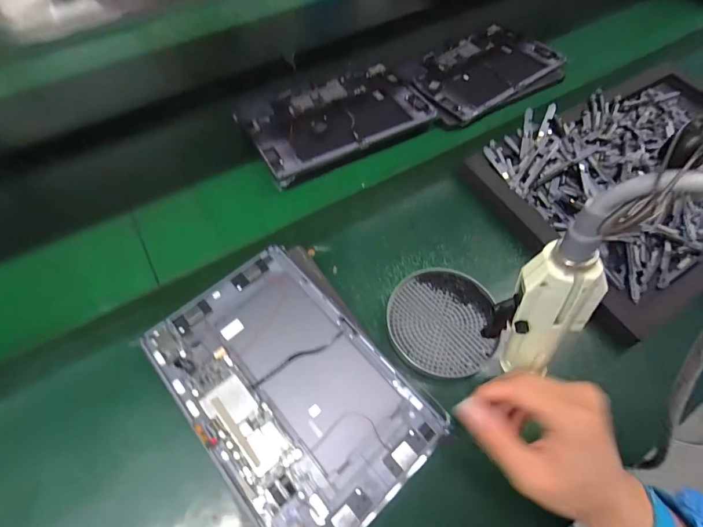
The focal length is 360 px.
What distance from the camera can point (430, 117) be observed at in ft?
1.711

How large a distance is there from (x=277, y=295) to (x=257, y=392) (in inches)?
3.93

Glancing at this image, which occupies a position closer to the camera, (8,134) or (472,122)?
(472,122)

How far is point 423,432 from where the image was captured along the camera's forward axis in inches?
12.42

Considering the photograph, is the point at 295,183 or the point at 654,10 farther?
the point at 654,10

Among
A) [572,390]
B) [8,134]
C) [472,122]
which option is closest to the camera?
[572,390]

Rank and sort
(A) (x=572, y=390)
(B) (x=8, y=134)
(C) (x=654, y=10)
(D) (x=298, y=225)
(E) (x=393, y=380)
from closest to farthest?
(A) (x=572, y=390) < (E) (x=393, y=380) < (D) (x=298, y=225) < (C) (x=654, y=10) < (B) (x=8, y=134)

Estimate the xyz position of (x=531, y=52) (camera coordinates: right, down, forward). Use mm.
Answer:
(302, -356, 608)

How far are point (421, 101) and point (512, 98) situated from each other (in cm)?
14.6

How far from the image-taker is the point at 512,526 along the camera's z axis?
0.970 ft

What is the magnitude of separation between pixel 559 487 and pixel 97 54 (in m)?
1.050

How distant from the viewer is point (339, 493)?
295 millimetres

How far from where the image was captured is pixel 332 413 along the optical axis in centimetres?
32.7

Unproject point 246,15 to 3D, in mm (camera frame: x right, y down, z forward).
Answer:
(-245, -576, 836)

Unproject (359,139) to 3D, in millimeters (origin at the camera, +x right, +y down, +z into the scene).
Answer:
(11, -170, 495)

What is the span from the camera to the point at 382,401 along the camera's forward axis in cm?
33.1

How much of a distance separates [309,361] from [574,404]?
0.217m

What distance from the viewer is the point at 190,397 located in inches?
13.09

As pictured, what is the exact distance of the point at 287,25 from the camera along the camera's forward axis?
2.935 feet

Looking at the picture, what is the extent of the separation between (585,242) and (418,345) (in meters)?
0.216

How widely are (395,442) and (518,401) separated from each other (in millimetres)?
120

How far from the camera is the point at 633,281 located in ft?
1.274
